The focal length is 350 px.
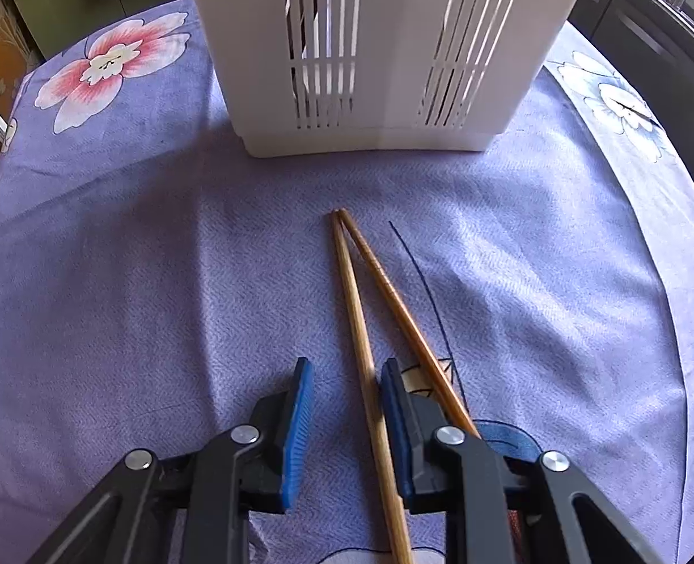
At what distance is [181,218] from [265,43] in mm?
88

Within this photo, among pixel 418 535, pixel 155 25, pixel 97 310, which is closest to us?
pixel 418 535

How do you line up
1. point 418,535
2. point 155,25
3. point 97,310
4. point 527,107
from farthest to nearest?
1. point 155,25
2. point 527,107
3. point 97,310
4. point 418,535

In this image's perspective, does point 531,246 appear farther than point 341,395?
Yes

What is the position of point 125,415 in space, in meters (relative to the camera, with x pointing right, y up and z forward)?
(-0.092, -0.055, 0.117)

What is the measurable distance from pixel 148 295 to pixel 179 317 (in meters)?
0.02

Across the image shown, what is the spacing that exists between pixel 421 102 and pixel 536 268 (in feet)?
0.30

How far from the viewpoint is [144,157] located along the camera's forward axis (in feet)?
0.53

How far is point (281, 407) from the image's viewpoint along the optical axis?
0.302 ft

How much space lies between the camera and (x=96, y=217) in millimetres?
148

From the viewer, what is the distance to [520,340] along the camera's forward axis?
13.4cm

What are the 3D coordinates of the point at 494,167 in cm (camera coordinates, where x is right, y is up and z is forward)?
(7.8, 6.0, 16.5)

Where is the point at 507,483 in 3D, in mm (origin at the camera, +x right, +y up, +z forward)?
(36, -46, 64)

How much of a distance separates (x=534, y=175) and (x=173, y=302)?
190 mm

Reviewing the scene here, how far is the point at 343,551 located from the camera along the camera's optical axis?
0.10 m

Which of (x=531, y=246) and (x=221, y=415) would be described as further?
(x=531, y=246)

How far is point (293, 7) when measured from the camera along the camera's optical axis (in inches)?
3.34

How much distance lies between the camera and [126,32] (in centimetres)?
22.3

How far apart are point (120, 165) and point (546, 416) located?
249 millimetres

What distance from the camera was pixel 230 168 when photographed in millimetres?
158

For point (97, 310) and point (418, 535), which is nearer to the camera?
point (418, 535)

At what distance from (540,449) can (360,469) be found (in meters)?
0.08

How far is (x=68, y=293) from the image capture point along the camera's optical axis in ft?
0.44
